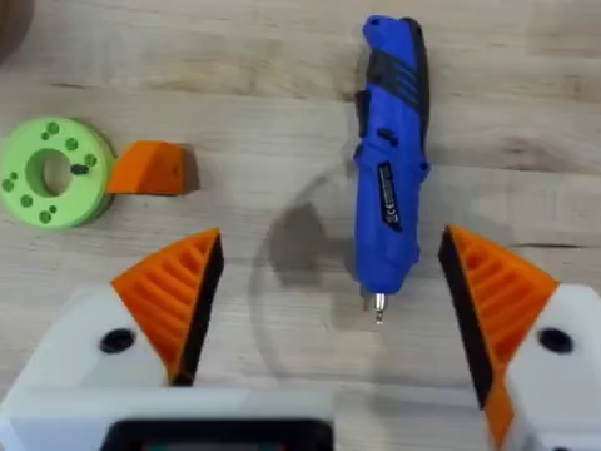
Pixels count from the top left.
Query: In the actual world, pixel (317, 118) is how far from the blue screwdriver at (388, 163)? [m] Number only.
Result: 0.078
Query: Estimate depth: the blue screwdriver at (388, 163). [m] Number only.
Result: 0.321
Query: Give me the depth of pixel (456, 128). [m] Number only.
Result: 0.356
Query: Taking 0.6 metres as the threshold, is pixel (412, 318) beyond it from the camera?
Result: no
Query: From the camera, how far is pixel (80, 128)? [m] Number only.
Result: 0.360
